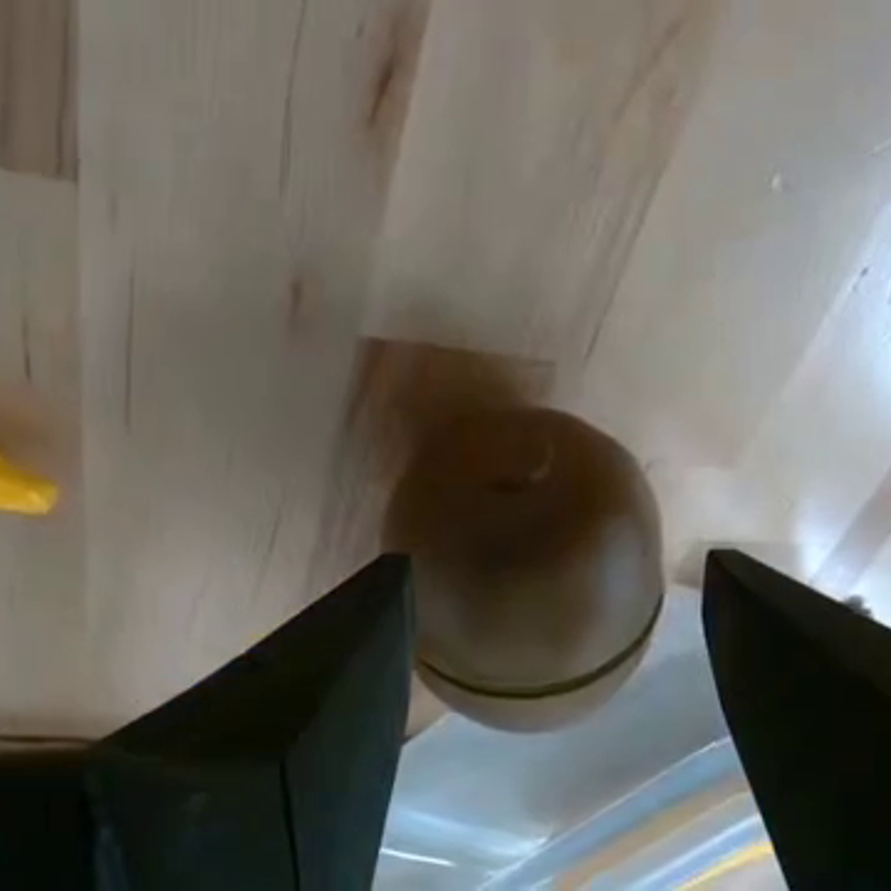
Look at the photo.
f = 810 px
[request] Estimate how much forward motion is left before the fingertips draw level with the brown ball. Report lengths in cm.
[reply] 1.9 centimeters
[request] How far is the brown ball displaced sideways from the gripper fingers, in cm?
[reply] left 0.6 centimeters
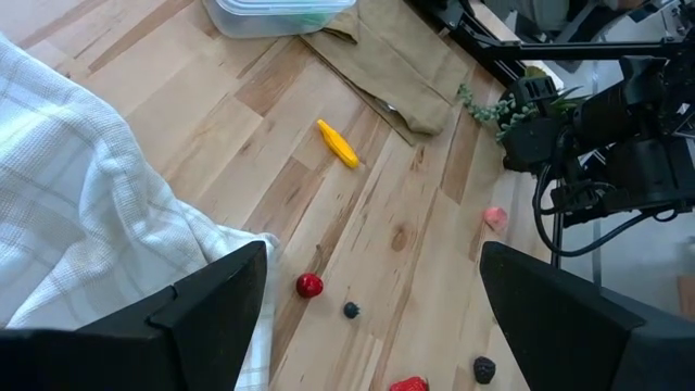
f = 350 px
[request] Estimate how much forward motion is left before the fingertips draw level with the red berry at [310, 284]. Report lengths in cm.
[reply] 17.0 centimeters
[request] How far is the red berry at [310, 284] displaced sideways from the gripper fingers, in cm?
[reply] left 4.5 centimeters
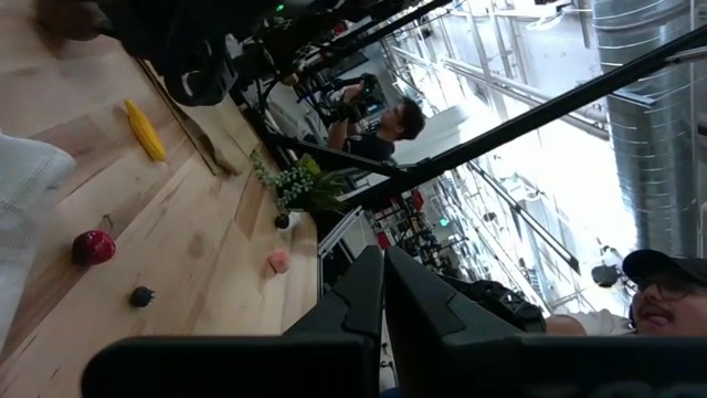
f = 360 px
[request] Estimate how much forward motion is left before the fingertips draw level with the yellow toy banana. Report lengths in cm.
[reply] 26.1 centimeters
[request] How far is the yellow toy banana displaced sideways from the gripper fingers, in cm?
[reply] left 22.5 centimeters
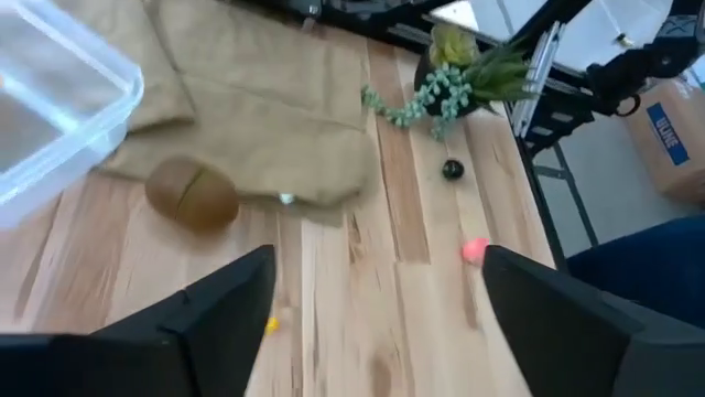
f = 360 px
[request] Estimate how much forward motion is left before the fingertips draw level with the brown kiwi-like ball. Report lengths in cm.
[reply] 13.8 centimeters
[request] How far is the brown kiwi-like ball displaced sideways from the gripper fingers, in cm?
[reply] left 12.5 centimeters
